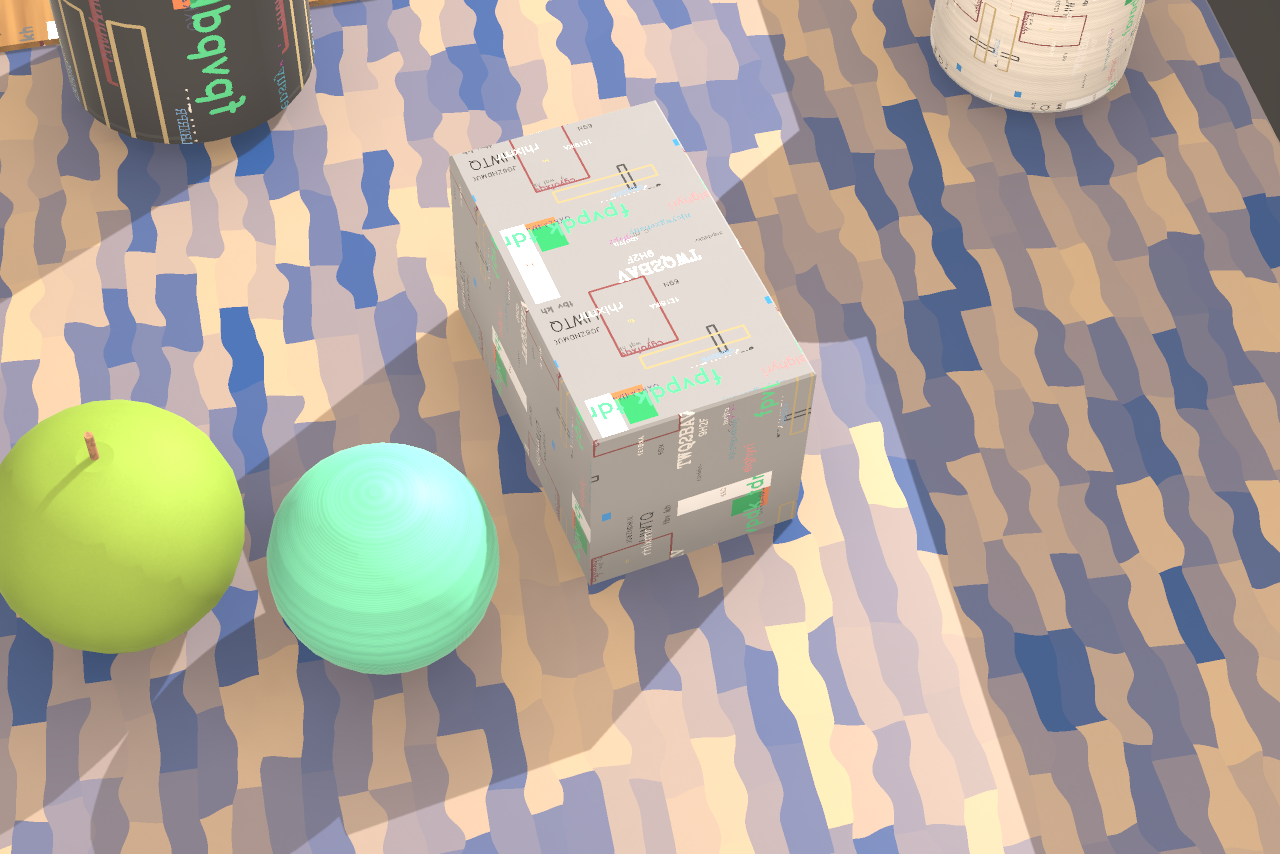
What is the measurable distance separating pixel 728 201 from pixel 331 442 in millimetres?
169

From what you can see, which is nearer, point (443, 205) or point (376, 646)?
point (376, 646)

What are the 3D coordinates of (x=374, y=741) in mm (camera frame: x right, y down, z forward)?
(-77, 91, 618)

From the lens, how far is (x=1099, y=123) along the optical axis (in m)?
0.779

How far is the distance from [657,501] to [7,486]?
0.607ft

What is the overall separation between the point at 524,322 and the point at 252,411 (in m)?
0.112

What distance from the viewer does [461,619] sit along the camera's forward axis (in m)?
0.599

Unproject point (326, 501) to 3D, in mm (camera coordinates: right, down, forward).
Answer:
(-87, 21, 591)

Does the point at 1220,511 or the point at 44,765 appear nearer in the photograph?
the point at 44,765

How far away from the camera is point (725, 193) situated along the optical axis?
753 millimetres

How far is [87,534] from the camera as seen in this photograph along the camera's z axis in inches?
22.96

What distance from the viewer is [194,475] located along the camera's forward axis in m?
0.600

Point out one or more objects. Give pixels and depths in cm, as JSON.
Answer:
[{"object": "box", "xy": [629, 340], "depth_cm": 61.6}]

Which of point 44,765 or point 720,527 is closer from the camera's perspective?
point 44,765

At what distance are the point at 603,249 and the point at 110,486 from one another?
0.160 metres

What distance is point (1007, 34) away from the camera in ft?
2.465

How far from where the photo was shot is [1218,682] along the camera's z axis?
2.092 feet

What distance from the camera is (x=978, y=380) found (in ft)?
2.313
